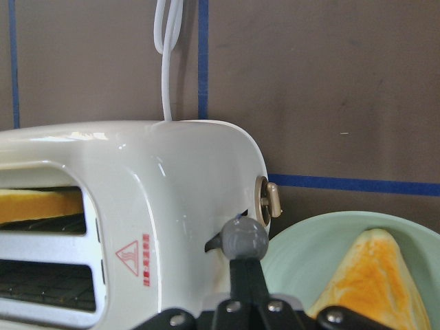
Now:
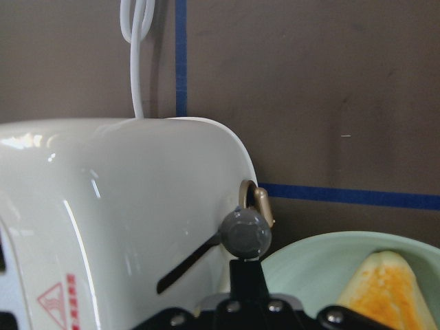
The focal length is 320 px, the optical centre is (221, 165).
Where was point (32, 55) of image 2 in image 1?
[71, 62]
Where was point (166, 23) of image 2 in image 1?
[190, 36]
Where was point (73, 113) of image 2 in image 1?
[107, 113]
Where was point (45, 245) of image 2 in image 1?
[125, 213]
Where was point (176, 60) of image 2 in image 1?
[199, 69]
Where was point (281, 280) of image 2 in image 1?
[287, 257]
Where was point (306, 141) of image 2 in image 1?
[311, 138]
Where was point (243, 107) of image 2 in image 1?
[257, 109]
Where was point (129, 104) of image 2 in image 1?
[158, 105]
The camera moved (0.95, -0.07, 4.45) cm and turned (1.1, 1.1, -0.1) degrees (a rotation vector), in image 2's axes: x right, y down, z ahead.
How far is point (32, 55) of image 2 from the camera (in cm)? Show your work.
Same point in image 1: (71, 62)
Lens distortion: small
With the camera's turn undone = (71, 62) rotated by (-1.1, -1.1, 0.1) degrees = (65, 68)
Parallax in x = 65 - 32 = 33 px
Pixels from centre = 65 - 221 = -156 px
Depth = (focal length × move right - pixels from centre × move ahead) / parallax = (320 × 0.95 - (-156) × 4.45) / 33 = (304 - (-694.2)) / 33 = 998.2 / 33 = 30.2 cm
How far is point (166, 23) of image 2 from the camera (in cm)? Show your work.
Same point in image 1: (190, 36)
Lens distortion: small
With the camera's turn undone = (190, 36) rotated by (-1.1, -1.1, 0.1) degrees = (184, 43)
Parallax in y = 43 - 23 = 20 px
Pixels from centre = 43 - 165 = -122 px
Depth = (focal length × move down - pixels from centre × move ahead) / parallax = (320 × (-0.07) - (-122) × 4.45) / 20 = (-22.4 - (-542.9)) / 20 = 520.5 / 20 = 26.0 cm
